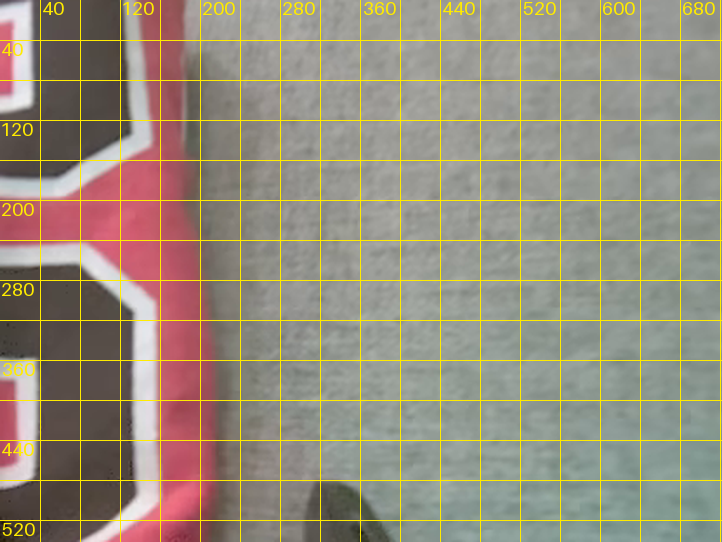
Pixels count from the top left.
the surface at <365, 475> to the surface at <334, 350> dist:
0.7 inches.
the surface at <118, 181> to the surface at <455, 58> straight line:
2.3 inches.
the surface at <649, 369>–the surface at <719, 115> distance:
1.5 inches.
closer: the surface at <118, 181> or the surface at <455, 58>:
The surface at <118, 181>.
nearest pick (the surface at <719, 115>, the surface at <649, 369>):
The surface at <649, 369>.
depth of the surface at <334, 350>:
4.4 inches.
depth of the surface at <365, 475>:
4.0 inches.
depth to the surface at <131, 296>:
4.1 inches.
